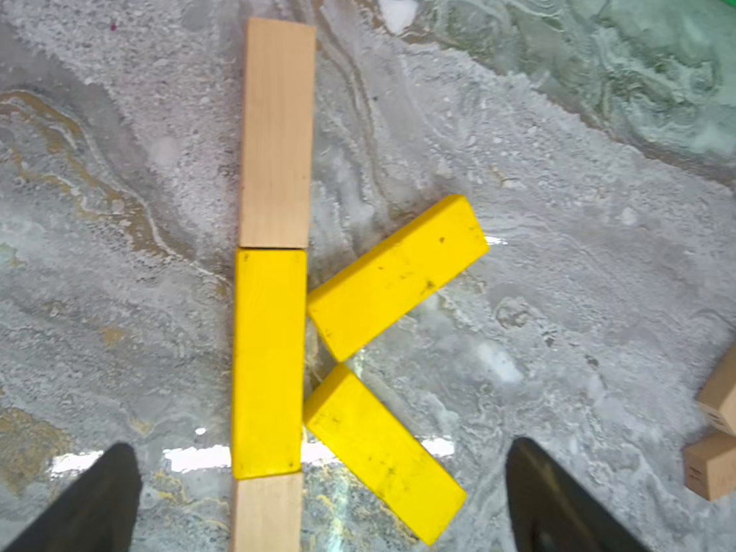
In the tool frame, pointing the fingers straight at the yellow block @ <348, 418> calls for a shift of 11 millimeters to the right and 80 millimeters down.
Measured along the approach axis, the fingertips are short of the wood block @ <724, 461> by 111 millimeters.
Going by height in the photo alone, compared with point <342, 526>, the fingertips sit higher.
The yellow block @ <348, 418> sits 199 millimeters from the camera.
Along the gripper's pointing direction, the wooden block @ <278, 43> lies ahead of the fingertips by 132 millimeters.
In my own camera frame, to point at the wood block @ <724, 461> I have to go down.
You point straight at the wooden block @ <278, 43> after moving 19 millimeters to the left and 63 millimeters up.
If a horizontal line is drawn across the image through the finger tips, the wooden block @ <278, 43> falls above it.
